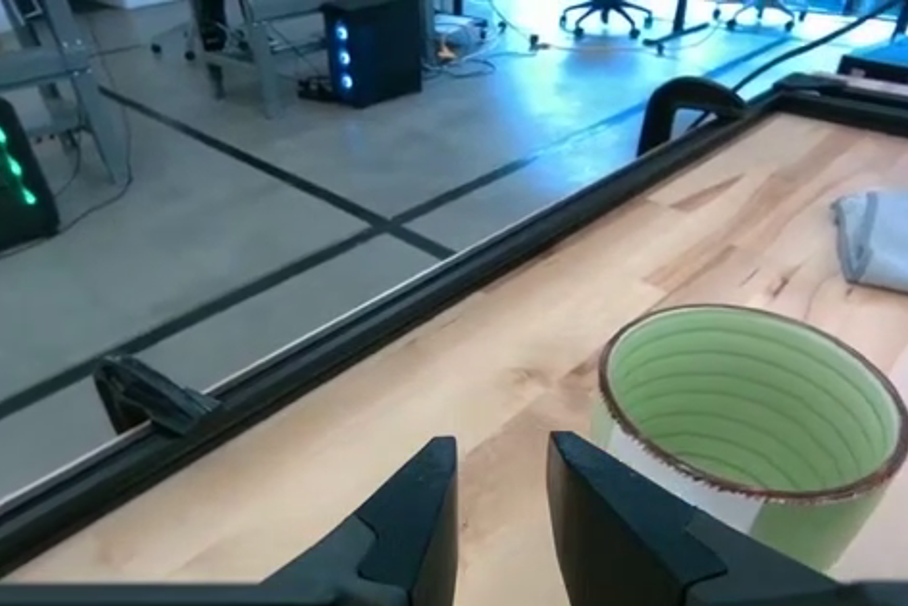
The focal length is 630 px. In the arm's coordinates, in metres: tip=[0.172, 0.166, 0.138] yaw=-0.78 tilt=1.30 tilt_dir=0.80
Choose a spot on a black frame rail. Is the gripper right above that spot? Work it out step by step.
Black frame rail: pixel (0, 537)
Where the gripper would land: below the image
Offset right in the image ≈ -0.198 m
Offset up in the image ≈ 0.088 m
Image right, in the arm's axes = (cos(yaw), sin(yaw)) = (cos(-0.78), sin(-0.78)) = (0.711, -0.703)
Image up, in the arm's axes = (-sin(yaw), cos(yaw)) = (0.703, 0.711)
Move = offset right · image right + offset up · image up = -0.198 · (0.711, -0.703) + 0.088 · (0.703, 0.711) = (-0.079, 0.202) m
Target = tip + move = (0.172, 0.166) + (-0.079, 0.202) = (0.093, 0.368) m
Distance to move = √((-0.079)² + 0.202²) = 0.217 m
Lined up (within 0.02 m)? 0.217 ≥ 0.02, so no
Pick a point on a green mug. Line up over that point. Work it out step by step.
Green mug: pixel (749, 412)
Where the gripper would land: below the image
Offset right in the image ≈ 0.102 m
Offset up in the image ≈ 0.095 m
Image right, in the arm's axes = (cos(yaw), sin(yaw)) = (cos(-0.78), sin(-0.78)) = (0.711, -0.703)
Image up, in the arm's axes = (-sin(yaw), cos(yaw)) = (0.703, 0.711)
Move = offset right · image right + offset up · image up = 0.102 · (0.711, -0.703) + 0.095 · (0.703, 0.711) = (0.139, -0.004) m
Target = tip + move = (0.172, 0.166) + (0.139, -0.004) = (0.311, 0.162) m
Distance to move = √(0.139² + (-0.004)²) = 0.139 m
Lined up already (within 0.02 m)? 0.139 ≥ 0.02, so no
